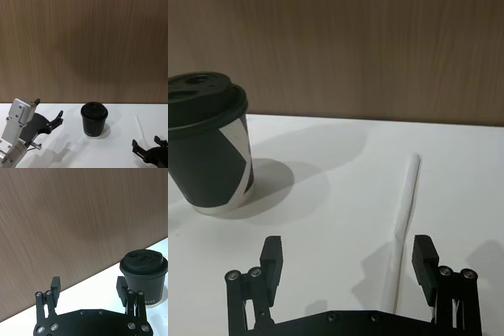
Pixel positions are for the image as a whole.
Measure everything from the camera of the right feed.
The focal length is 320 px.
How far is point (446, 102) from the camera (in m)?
0.377
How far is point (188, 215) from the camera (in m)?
0.295
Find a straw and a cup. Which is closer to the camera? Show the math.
Straw: pixel (406, 195), depth ≈ 29.5 cm
Cup: pixel (199, 145), depth ≈ 23.8 cm
Comparison: 23.8 < 29.5
Closer to the camera: cup
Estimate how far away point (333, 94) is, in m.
0.413
